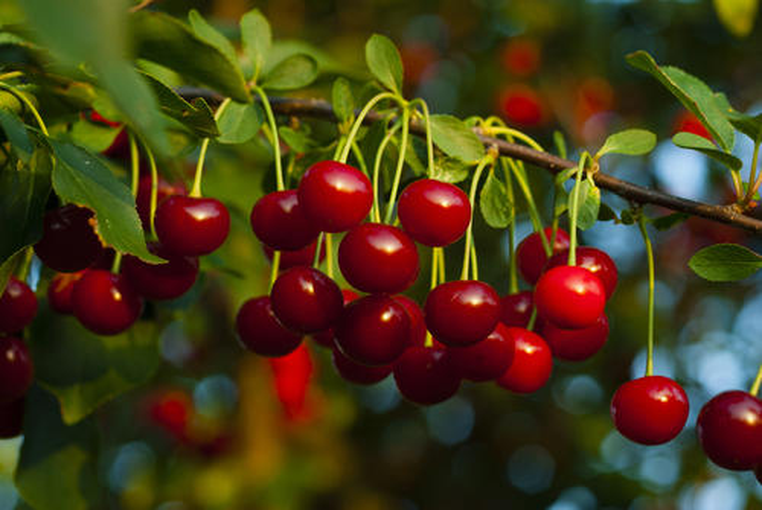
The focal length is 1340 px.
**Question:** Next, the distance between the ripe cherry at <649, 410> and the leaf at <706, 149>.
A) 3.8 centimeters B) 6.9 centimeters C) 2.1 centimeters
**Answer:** B) 6.9 centimeters

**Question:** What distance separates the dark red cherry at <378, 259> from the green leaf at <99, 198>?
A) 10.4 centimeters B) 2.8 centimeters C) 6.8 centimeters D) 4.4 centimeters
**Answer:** C) 6.8 centimeters

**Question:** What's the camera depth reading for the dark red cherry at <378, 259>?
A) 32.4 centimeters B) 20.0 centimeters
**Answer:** A) 32.4 centimeters

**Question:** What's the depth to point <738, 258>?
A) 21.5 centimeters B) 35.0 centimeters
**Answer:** B) 35.0 centimeters

